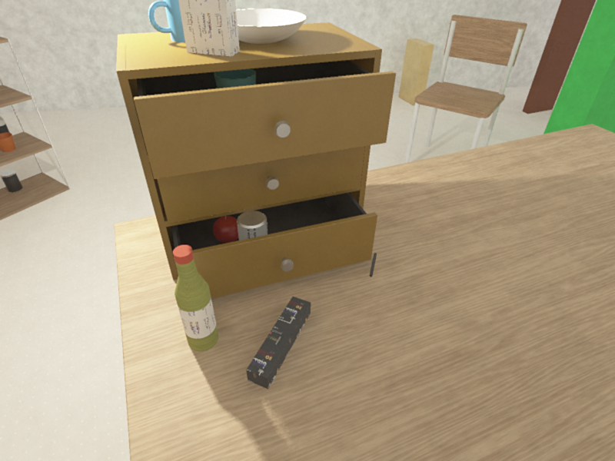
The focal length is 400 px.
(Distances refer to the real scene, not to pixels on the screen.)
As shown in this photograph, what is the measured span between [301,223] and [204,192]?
13.22 inches

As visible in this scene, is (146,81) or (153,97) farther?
(146,81)

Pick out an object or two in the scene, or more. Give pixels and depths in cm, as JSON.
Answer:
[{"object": "bottle", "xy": [194, 302], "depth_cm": 68.9}, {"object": "box", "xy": [278, 343], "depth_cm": 74.6}, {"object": "bowl", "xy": [267, 20], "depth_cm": 87.2}]

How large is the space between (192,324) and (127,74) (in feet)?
1.439

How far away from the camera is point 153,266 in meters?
0.959

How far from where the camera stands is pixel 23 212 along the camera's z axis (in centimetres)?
218.1

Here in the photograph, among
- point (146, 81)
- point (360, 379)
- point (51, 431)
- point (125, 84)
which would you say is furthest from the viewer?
point (51, 431)

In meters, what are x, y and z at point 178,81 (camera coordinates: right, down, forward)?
(-0.273, -0.316, 0.843)

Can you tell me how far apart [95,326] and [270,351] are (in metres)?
1.154

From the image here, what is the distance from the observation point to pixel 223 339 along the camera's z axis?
2.606 feet

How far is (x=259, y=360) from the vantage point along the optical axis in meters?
0.715

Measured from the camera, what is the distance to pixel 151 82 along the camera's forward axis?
82.7 cm

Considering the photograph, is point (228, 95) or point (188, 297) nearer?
point (228, 95)

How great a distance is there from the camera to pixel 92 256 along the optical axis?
1.905 meters

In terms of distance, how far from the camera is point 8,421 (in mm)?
1276

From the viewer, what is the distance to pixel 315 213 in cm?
111.0

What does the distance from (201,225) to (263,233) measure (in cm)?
25.7

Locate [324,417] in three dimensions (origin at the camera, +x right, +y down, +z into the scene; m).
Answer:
(0.028, 0.315, 0.671)
